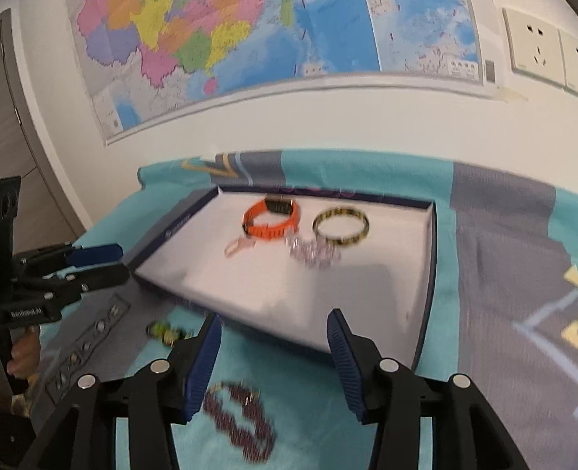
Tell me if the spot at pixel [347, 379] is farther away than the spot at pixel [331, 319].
No
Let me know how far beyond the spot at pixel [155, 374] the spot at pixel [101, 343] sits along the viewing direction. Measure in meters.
0.143 metres
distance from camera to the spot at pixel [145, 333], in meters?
0.213 metres
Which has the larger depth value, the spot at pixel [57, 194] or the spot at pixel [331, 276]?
The spot at pixel [57, 194]
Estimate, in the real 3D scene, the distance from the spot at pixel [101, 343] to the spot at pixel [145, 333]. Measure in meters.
0.066 metres
